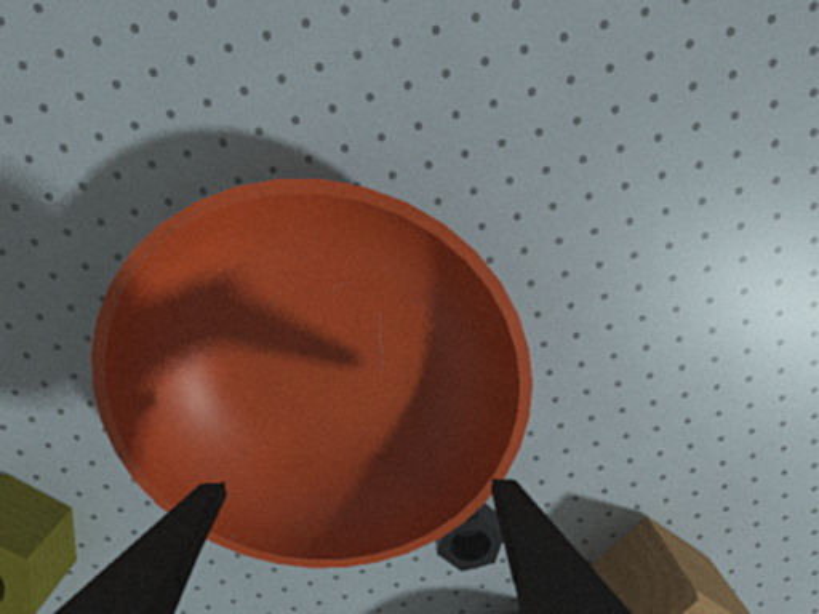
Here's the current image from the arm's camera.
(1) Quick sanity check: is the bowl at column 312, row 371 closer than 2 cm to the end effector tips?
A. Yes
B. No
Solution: B
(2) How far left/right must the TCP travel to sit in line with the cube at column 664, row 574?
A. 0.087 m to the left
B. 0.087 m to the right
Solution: B
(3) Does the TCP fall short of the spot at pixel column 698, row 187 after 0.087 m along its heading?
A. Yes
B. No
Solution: B
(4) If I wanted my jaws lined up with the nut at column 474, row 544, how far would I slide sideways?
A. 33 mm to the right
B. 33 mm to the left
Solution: A
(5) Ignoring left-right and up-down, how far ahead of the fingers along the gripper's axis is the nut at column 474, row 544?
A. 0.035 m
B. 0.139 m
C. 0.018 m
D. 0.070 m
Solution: A
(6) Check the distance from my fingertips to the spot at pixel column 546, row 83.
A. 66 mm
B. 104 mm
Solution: B
